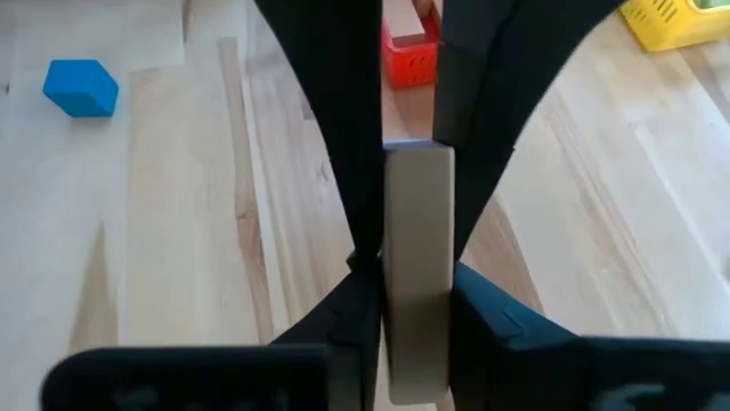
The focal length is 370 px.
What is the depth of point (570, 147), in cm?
30.1
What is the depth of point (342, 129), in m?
0.073
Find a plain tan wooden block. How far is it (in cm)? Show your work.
Position in the image: (419, 160)
Opposite edges: (385, 271), (452, 273)
Size in the image = √((452 − 385)² + (273 − 271)²) = 67 px
Actual size ≈ 1.5 cm
Depth = focal length × actual size ÷ size in the image = 370 × 1.5 ÷ 67 = 8.3 cm
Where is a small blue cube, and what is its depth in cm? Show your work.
Position in the image: (80, 87)
Opposite edges: (80, 59), (80, 117)
Size in the image = 117 − 59 = 58 px
Actual size ≈ 4.1 cm
Depth = focal length × actual size ÷ size in the image = 370 × 4.1 ÷ 58 = 26.2 cm
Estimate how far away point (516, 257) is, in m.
0.263
